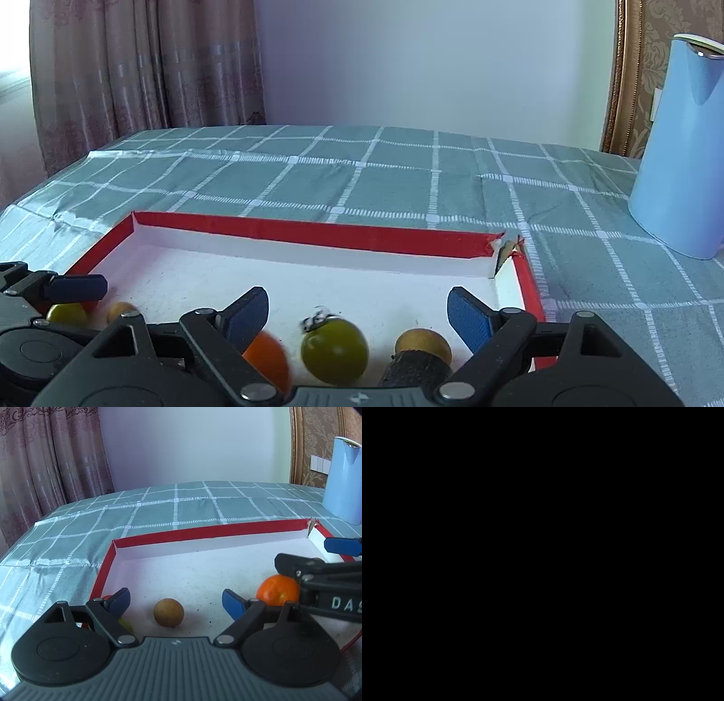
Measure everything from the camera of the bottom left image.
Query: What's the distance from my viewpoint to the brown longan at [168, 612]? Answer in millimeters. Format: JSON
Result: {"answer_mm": 133}
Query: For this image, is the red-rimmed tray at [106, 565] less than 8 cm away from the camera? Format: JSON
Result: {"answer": false}
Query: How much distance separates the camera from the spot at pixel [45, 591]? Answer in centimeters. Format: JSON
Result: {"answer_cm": 19}
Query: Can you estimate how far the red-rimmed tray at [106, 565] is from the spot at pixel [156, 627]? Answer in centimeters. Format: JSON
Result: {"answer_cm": 9}
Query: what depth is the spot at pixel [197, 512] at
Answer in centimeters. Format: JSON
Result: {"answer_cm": 33}
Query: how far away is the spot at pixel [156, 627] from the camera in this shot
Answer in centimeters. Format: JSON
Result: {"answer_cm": 15}
